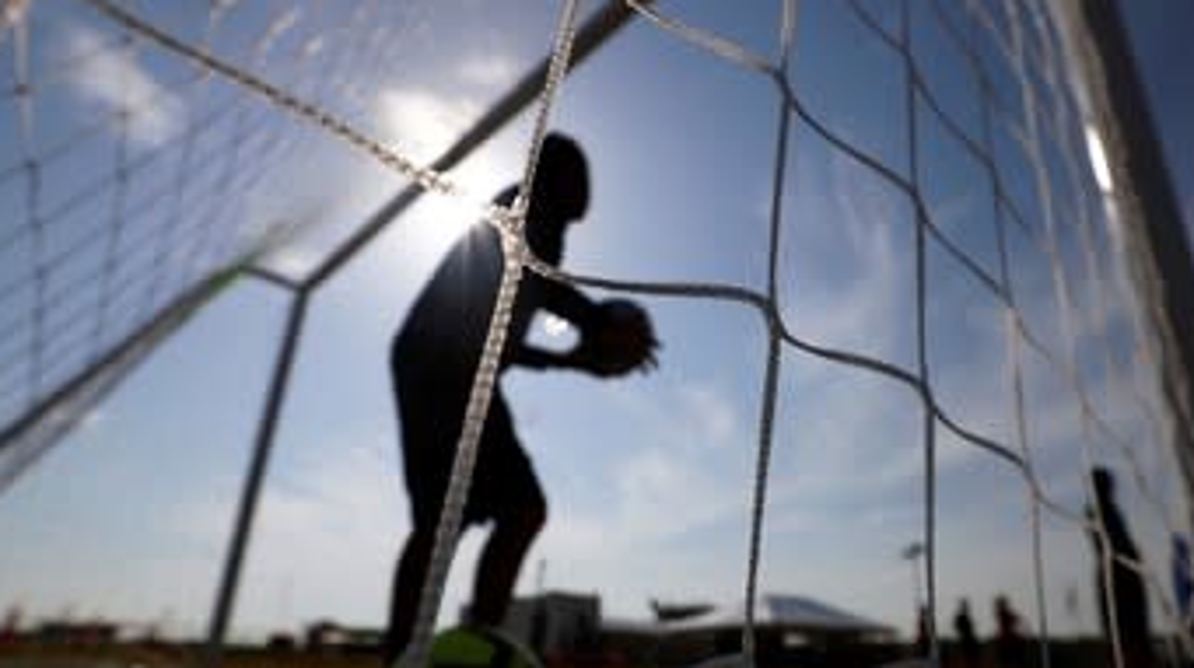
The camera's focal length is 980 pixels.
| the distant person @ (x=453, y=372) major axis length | 1.94 metres |
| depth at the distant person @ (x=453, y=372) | 3.36 metres |
